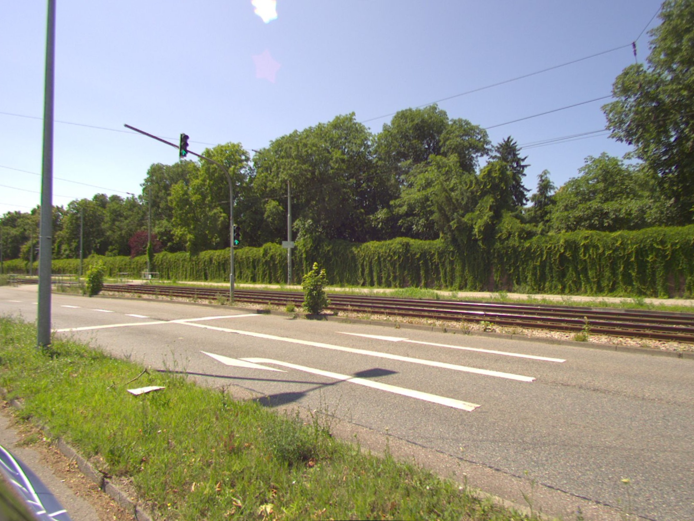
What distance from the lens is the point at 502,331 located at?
9.95 meters

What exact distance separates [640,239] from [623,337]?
11181mm

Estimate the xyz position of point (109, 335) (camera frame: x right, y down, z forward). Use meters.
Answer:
(-5.40, 1.67, 10.11)

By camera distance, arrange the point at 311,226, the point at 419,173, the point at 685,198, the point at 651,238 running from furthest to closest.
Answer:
the point at 311,226 → the point at 419,173 → the point at 685,198 → the point at 651,238

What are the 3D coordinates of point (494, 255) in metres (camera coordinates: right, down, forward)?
(7.80, -0.28, 22.53)

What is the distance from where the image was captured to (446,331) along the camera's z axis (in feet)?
33.7

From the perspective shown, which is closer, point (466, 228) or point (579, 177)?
point (466, 228)

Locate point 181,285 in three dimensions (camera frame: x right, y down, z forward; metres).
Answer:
(-14.26, 2.07, 37.98)

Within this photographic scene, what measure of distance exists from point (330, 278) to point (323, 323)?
1866 centimetres

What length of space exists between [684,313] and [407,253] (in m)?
15.2

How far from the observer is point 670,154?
2072 cm

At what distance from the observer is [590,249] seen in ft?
63.6

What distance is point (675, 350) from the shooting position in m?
7.22

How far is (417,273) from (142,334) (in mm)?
18183

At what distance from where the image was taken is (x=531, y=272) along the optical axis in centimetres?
2127

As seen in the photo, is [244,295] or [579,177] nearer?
[244,295]

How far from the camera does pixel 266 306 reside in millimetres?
18502

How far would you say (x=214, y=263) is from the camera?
1651 inches

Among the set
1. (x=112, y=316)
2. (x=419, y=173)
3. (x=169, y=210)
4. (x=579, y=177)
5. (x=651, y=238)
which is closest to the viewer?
(x=112, y=316)

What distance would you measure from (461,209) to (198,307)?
14.8 meters

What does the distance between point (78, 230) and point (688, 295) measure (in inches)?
3515

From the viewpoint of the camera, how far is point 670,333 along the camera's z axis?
28.8 ft

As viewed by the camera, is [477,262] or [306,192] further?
[306,192]
